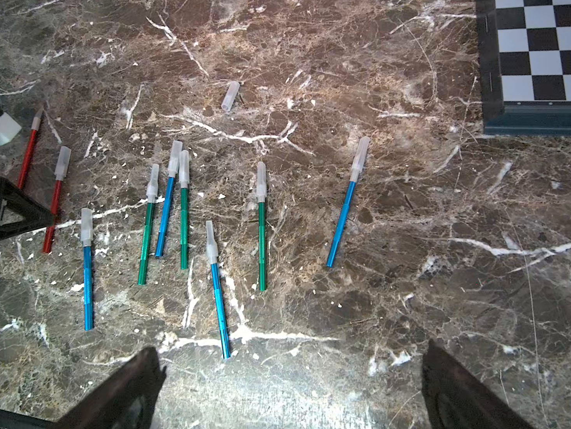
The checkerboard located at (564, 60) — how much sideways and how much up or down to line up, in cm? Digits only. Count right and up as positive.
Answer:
27.8, 9.7
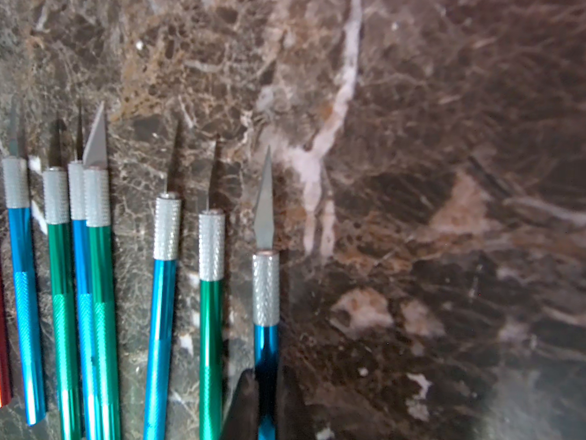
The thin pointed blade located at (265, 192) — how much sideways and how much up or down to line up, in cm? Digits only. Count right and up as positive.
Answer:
0.0, 5.0
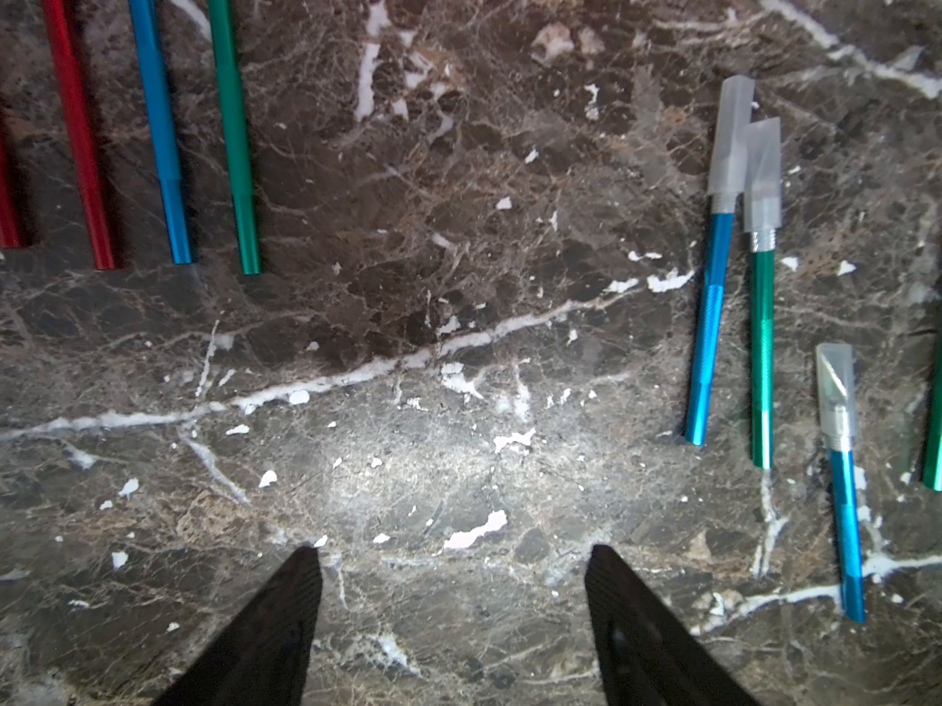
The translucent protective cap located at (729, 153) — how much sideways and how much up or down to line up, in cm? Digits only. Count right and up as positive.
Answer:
11.1, 8.0
